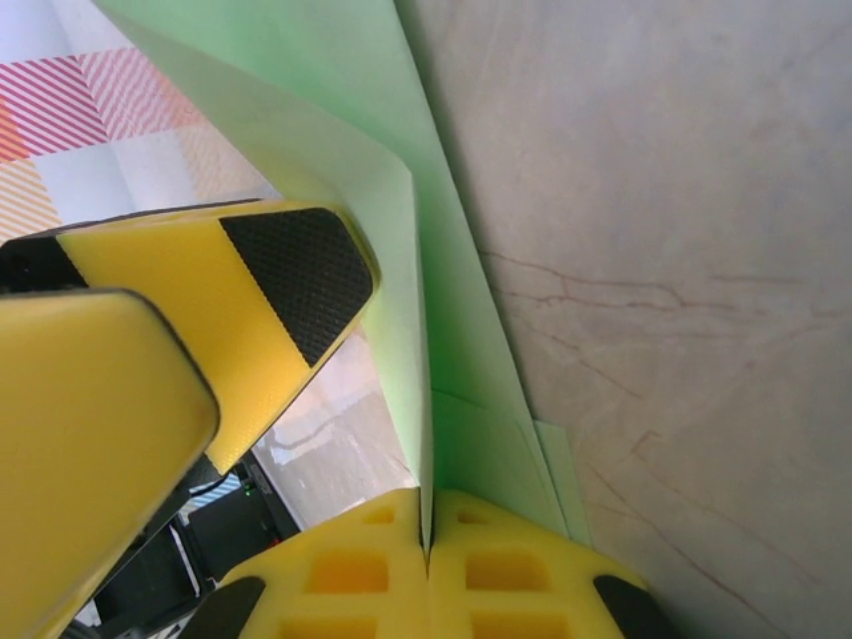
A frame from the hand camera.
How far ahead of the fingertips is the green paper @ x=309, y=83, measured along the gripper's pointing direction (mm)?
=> around 16 mm
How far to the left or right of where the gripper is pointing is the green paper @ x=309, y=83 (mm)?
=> left: 18 mm
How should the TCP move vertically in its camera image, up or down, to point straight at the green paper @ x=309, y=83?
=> up
